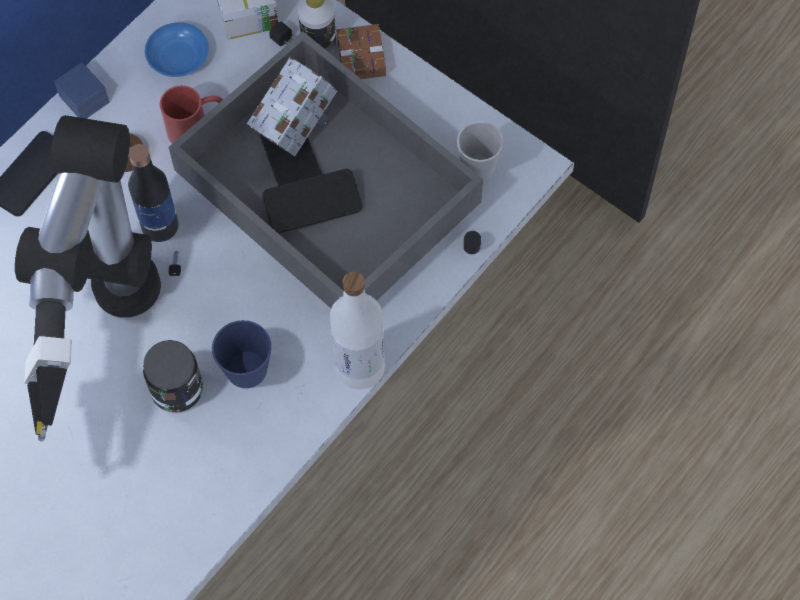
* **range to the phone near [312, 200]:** 2.75 meters
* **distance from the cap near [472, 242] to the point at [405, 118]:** 0.23 meters
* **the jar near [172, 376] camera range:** 2.54 meters
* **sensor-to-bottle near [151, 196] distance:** 2.62 meters
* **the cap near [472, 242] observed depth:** 2.72 meters
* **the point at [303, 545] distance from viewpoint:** 3.19 meters
